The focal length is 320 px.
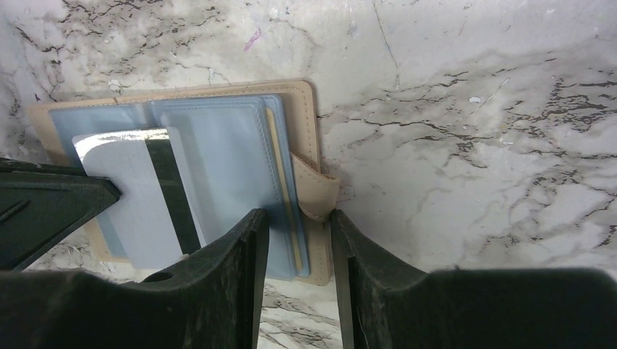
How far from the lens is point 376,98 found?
0.409 ft

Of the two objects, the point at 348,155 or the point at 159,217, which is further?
the point at 159,217

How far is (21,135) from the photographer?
0.199 metres

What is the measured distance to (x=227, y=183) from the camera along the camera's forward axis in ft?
0.495

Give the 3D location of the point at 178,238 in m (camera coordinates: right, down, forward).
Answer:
(-0.073, 0.034, 0.175)

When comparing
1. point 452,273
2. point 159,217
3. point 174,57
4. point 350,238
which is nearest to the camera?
point 452,273

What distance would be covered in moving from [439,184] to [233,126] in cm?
9.1

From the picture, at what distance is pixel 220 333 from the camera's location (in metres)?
0.071

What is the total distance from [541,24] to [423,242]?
0.093 meters

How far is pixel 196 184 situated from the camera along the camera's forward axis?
15.6cm

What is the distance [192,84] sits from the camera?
0.147m

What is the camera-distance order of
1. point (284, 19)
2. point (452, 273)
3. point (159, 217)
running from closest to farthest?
1. point (452, 273)
2. point (284, 19)
3. point (159, 217)

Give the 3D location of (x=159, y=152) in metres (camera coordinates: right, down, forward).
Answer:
(-0.074, -0.012, 0.153)

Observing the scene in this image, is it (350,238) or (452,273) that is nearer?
(452,273)

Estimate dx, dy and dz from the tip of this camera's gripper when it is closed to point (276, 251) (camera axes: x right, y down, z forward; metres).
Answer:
(-0.012, 0.019, 0.010)

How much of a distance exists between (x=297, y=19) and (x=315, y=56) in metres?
0.015

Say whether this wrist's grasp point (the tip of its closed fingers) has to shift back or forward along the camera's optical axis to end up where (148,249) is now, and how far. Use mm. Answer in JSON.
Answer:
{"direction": "forward", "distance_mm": 37}

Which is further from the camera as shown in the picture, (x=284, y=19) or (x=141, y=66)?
(x=141, y=66)

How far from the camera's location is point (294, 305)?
0.608ft

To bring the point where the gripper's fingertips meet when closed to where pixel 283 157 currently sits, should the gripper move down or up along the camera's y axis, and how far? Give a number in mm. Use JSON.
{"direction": "up", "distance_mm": 27}

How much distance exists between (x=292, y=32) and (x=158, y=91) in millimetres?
75

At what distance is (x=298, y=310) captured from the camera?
0.609ft

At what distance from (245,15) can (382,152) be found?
0.079 meters

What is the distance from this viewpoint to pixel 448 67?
11.3 cm

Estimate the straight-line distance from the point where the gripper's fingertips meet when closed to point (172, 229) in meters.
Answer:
0.075

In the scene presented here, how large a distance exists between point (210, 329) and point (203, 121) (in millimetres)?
100

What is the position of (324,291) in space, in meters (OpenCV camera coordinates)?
(0.008, 0.064, 0.174)
